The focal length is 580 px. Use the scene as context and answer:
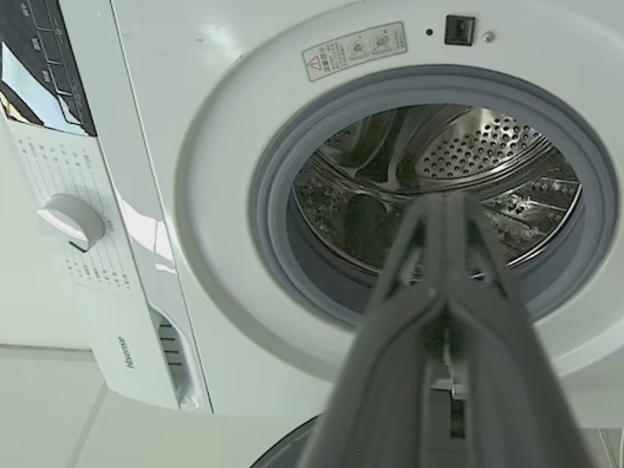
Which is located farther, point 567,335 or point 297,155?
point 567,335

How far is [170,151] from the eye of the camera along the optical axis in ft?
1.67

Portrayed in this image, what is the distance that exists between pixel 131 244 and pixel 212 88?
0.20 metres

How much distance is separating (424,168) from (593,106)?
1.671 ft

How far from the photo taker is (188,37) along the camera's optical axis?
1.426ft

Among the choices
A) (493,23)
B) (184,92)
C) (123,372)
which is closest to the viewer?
(493,23)

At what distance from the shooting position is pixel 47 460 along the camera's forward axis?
1.52 m

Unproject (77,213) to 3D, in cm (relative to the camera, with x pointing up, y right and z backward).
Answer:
(2.0, -20.6, -57.6)

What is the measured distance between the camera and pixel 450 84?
443 mm

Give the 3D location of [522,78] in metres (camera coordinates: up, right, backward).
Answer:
(0.122, 0.163, -0.433)

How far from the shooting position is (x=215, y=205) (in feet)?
1.84

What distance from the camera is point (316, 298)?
638 millimetres

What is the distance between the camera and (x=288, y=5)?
15.86 inches

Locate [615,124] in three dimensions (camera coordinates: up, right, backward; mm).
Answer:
(89, 248, -442)

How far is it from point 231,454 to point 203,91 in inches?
44.90

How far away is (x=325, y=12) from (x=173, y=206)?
23.4cm

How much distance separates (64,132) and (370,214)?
502 mm

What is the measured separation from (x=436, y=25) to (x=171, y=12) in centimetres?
18.7

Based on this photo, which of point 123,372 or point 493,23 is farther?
point 123,372

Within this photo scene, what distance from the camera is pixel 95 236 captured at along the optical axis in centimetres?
58.9

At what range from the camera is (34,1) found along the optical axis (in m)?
0.44

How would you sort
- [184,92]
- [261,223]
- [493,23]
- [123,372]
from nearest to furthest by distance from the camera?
[493,23] → [184,92] → [261,223] → [123,372]

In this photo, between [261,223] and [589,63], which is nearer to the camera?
[589,63]
